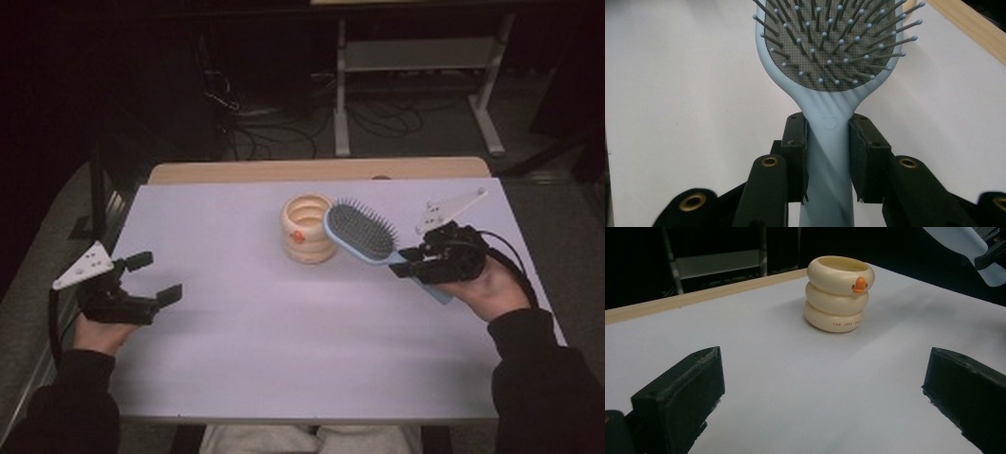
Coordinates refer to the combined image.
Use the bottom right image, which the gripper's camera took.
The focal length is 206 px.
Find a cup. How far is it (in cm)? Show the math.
Position in the image: (839, 294)
Edges: (806, 292), (868, 297)
Size in the image = sqrt((868 - 806)^2 + (297 - 292)^2) = 62 px
Physical size ≈ 9.5 cm
Depth = focal length * physical size / size in the image = 206 * 9.5 / 62 = 31.6 cm
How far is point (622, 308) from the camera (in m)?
0.35
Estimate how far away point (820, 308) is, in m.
0.31
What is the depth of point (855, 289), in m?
0.28
